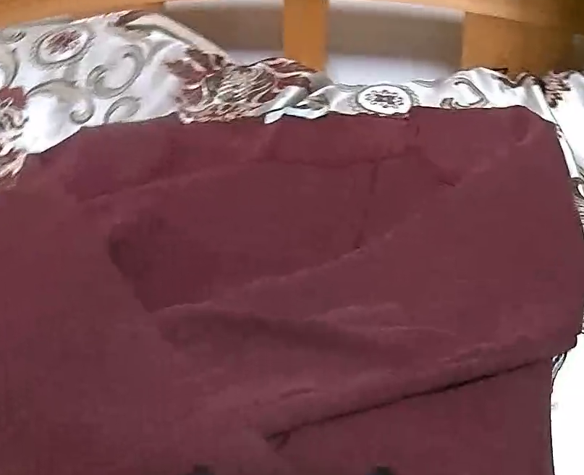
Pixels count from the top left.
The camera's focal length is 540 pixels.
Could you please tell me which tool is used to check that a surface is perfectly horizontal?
A spirit level
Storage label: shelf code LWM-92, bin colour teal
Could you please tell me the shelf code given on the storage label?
LWM-92
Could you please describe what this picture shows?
A piece of maroon fabric with folds in it lies over a shiny, pale patterned cloth, with a wooden frame behind.
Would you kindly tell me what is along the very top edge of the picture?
A wooden frame
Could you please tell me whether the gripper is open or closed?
Can't tell; the gripper isn't clearly visible
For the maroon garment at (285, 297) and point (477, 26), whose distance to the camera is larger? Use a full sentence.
Of the maroon garment at (285, 297) and point (477, 26), the more remote from the camera is point (477, 26).
